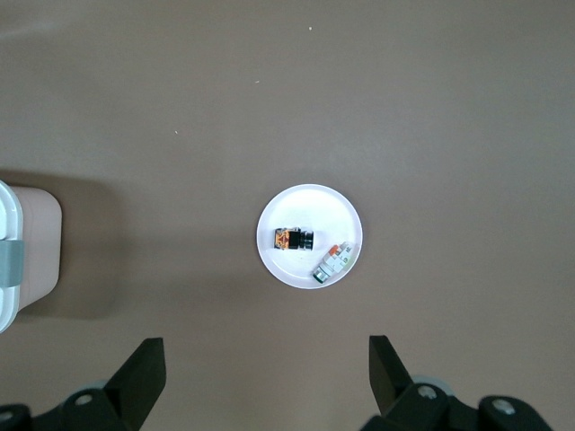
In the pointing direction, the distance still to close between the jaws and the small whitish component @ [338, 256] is 42.7 centimetres.
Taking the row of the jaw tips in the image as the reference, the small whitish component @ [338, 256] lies above it.
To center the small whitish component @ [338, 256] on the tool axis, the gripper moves 9.8 centimetres right and 5.8 centimetres down.
